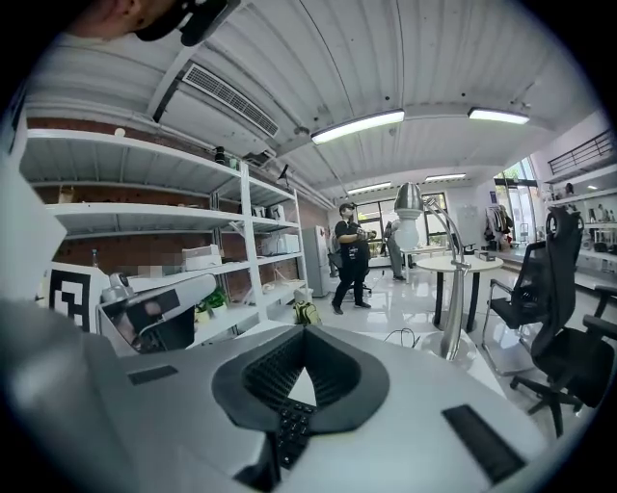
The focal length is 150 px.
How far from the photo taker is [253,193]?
1.67 metres

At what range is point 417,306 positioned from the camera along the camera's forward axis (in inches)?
75.47

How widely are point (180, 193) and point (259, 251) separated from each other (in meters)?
1.32

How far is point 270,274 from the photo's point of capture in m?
2.43

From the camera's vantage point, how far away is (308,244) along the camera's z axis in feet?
9.64

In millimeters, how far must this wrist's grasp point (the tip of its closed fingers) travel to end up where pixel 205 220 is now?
1329

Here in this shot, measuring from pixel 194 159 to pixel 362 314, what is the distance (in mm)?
2652

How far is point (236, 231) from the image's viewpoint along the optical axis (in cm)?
181.9

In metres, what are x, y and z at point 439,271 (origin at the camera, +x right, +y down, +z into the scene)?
(1.248, 0.168, 1.083)

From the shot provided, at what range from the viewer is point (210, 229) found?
147.3 cm

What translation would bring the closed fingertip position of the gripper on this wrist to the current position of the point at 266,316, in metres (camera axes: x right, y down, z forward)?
(-0.378, 0.569, 1.239)

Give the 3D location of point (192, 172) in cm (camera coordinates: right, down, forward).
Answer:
(-97.2, -69.0, 97.3)

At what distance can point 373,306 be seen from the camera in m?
2.23

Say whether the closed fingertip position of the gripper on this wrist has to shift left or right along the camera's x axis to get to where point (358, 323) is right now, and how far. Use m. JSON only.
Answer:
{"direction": "right", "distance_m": 0.734}

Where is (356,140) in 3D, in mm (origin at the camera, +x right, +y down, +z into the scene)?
(911, -2046, 2176)

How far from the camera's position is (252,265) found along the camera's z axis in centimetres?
126.9

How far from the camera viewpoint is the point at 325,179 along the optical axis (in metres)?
3.75

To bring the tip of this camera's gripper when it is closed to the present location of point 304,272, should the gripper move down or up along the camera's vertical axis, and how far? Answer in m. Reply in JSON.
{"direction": "down", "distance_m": 0.248}

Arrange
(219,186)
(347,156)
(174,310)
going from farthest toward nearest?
1. (347,156)
2. (219,186)
3. (174,310)

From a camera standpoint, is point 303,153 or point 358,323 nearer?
point 358,323

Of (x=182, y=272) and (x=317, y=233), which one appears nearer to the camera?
(x=182, y=272)

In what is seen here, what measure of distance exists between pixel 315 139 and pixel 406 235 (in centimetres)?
199.0

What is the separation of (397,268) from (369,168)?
2.65 meters

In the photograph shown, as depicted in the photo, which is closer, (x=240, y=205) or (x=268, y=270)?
(x=240, y=205)

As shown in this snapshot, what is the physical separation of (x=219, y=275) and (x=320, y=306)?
1.78 metres

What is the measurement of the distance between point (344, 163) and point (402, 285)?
10.106 feet

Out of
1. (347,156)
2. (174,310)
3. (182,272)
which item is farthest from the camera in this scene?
(347,156)
